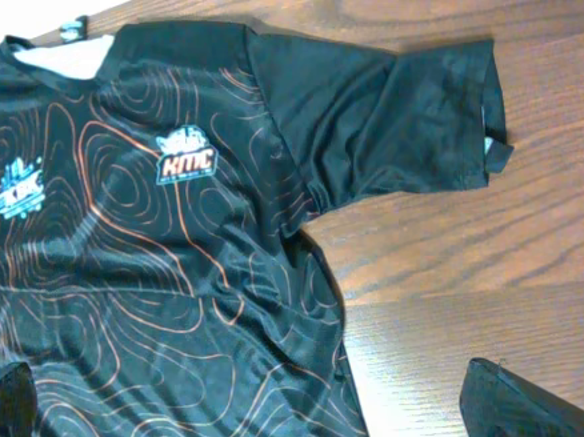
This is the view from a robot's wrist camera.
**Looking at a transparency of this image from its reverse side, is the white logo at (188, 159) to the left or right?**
Right.

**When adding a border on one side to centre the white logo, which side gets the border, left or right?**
Left.

